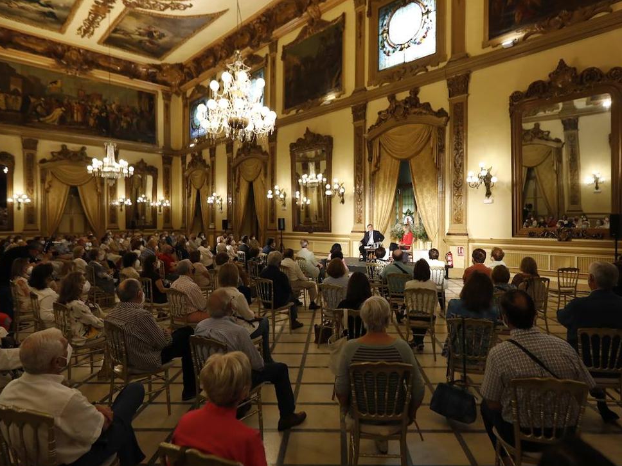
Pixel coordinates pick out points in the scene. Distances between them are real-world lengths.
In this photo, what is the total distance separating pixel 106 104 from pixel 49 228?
627cm

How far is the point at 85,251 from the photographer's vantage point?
10.4 meters

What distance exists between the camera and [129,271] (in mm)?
6171

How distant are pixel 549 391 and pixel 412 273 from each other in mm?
3761

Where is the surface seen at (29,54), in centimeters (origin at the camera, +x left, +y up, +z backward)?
(1163, 746, -1726)

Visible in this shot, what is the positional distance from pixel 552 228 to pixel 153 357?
806cm

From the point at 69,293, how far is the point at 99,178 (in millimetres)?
16730

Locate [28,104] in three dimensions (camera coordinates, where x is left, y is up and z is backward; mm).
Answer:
(11854, 5430, -17562)

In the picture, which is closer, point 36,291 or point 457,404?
point 457,404

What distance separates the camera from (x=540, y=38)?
814 centimetres

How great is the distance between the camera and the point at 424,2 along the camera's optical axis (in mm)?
10289

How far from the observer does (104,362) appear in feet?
13.4

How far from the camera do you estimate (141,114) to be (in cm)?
2038

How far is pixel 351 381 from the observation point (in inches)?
90.9

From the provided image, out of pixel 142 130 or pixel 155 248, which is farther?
pixel 142 130

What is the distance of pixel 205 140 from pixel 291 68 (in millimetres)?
6509

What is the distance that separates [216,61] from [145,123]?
5193 mm

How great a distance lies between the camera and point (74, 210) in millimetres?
19409

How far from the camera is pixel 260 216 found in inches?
633

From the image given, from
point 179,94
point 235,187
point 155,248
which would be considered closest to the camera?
point 155,248

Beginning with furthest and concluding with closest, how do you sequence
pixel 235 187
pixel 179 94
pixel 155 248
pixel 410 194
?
pixel 179 94 > pixel 235 187 > pixel 410 194 > pixel 155 248

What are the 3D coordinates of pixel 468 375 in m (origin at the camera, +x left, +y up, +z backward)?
(-1.65, -1.49, -4.09)

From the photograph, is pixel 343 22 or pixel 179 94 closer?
pixel 343 22
